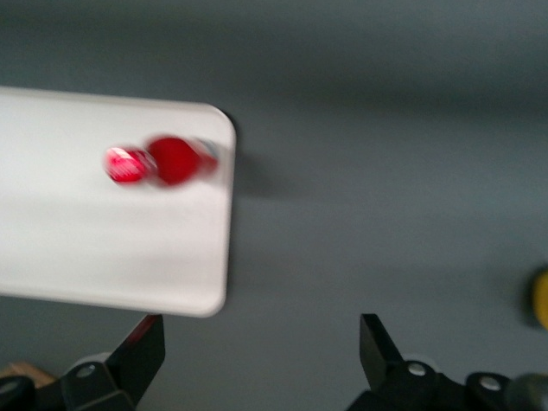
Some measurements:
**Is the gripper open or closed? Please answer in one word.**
Open

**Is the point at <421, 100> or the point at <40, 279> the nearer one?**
point at <421, 100>

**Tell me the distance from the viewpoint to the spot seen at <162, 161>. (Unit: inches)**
10.8

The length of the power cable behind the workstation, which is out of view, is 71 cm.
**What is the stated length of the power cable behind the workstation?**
The stated length of the power cable is 71 cm.

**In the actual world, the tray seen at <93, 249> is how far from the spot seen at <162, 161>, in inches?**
9.4

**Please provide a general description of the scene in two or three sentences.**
A white tray with rounded corners lies on a plain grey surface, and a blurry red object with a shiny pinkish-red end rests on it. Two black gripper fingers are visible along the bottom of the image. Part of a yellow object appears at the right edge.

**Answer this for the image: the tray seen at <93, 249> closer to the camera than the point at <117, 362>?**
no

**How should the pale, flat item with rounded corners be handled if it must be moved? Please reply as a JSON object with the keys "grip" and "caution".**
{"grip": "Hold it by an edge and keep it level.", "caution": "Move it slowly so that whatever rests on it does not roll or slide off."}

